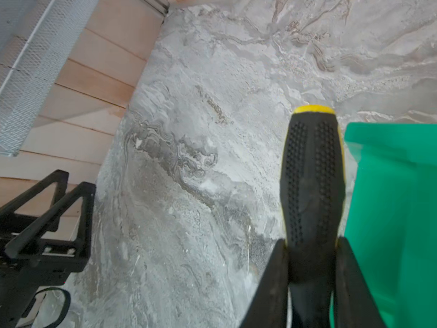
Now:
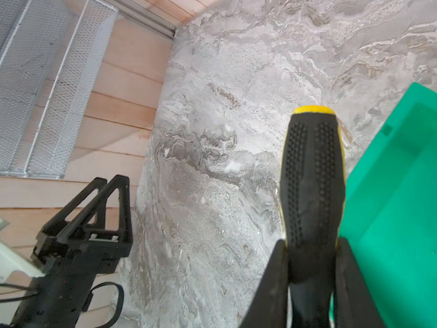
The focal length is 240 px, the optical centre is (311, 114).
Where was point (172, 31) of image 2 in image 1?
[165, 7]
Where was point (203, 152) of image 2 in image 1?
[179, 159]
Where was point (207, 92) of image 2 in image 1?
[194, 95]
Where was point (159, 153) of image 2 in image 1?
[130, 142]
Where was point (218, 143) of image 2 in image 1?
[197, 156]
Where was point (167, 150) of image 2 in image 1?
[139, 141]
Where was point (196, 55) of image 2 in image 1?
[188, 48]
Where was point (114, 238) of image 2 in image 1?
[70, 251]
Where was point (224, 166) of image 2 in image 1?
[199, 182]
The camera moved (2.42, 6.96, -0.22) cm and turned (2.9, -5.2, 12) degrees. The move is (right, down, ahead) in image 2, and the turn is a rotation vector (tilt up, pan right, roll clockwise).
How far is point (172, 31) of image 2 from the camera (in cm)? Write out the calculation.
In image 1: (165, 7)
Lens distortion: small, but non-square pixels can throw off triangulation
Depth by eye: about 67.4 cm
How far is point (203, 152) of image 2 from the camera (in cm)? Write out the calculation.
In image 1: (179, 159)
Lens distortion: small
With the camera's turn undone = (179, 159) rotated by (-2.9, 5.2, -12) degrees = (217, 193)
Parallax in y = 193 - 152 = 41 px
Pixels from centre = 193 - 114 = 79 px
Depth = (focal length * move down - pixels from centre * move ahead) / parallax = (240 * 6.96 - 79 * (-0.22)) / 41 = (1670.4 - (-17.38)) / 41 = 1687.78 / 41 = 41.2 cm
